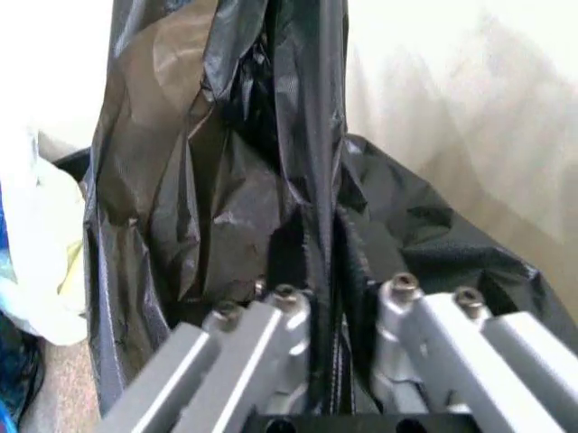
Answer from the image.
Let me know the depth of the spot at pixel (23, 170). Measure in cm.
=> Roughly 44.4 cm from the viewpoint.
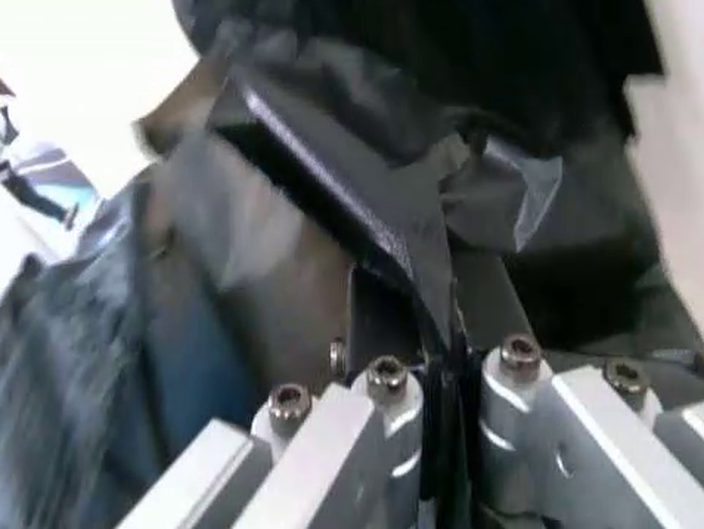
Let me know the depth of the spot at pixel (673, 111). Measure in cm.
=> Roughly 38.8 cm from the viewpoint.
